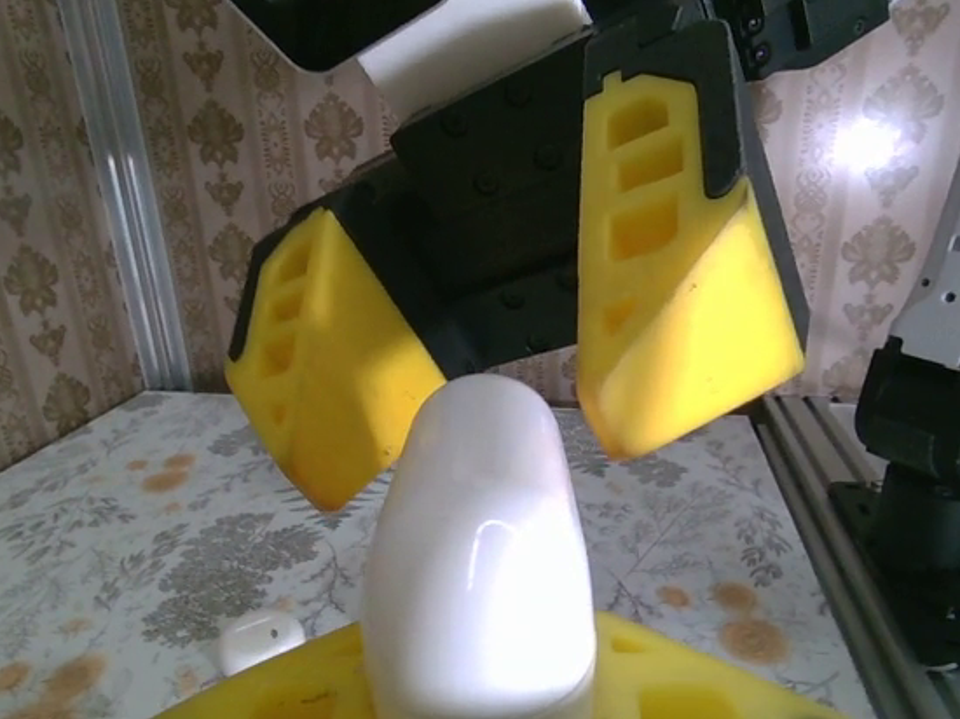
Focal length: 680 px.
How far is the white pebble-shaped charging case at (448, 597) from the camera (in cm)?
6.3
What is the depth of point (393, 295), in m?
0.161
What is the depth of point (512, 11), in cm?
14.8
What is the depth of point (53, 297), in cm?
71.4
